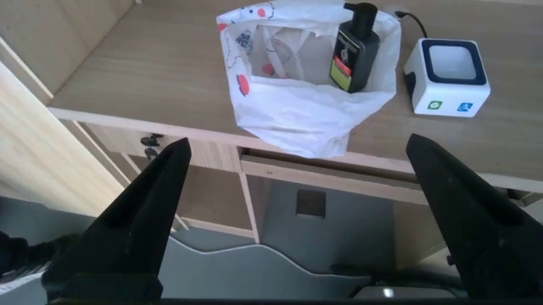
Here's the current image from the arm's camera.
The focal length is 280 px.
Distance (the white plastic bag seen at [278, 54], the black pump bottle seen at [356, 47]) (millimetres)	158
